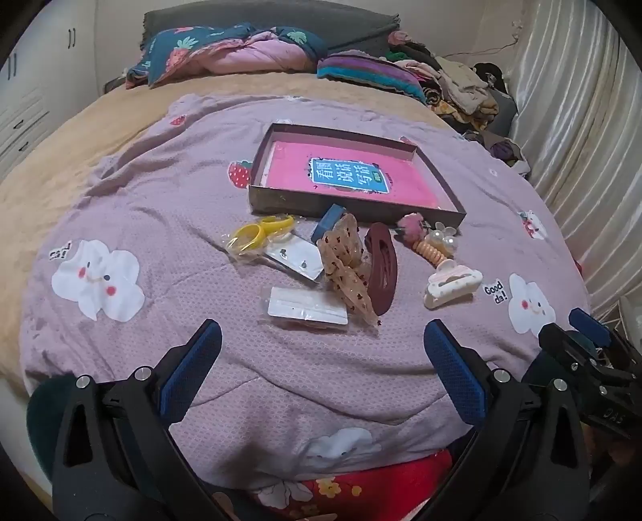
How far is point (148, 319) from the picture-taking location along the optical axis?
0.619 feet

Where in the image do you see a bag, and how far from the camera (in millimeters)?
[257, 234], 251 millimeters

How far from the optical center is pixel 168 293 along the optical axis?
21.0 centimetres

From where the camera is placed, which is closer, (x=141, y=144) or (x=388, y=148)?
(x=141, y=144)

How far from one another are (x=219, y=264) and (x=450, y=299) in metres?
0.260

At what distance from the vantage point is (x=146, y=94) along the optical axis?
2.424 ft

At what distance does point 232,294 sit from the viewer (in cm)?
22.1

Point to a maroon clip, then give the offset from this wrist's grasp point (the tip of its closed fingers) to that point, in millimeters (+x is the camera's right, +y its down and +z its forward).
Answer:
[381,266], offset (63, -23, 119)

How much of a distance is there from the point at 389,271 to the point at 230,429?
0.697 ft

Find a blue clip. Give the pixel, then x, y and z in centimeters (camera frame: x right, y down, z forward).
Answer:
[327,220], at (0.7, -3.7, 26.3)

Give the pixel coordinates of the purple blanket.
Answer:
(160, 208)

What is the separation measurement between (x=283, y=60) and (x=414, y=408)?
1460 millimetres

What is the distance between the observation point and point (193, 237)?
25.3 centimetres

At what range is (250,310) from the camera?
0.214 metres

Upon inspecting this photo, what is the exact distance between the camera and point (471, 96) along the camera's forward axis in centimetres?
128.2

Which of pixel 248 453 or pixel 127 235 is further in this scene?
pixel 127 235

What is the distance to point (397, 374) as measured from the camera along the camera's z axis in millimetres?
200

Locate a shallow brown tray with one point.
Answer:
(353, 208)

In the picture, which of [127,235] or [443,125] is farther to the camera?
[443,125]

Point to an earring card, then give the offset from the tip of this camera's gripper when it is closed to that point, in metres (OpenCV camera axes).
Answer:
(307, 308), offset (-0.012, 0.012, 0.084)

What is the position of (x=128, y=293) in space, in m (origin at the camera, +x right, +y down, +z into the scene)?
(-0.199, 0.039, 0.197)

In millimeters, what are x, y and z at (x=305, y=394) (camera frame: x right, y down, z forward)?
(-12, 112, 176)

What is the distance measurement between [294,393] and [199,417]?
0.271 feet
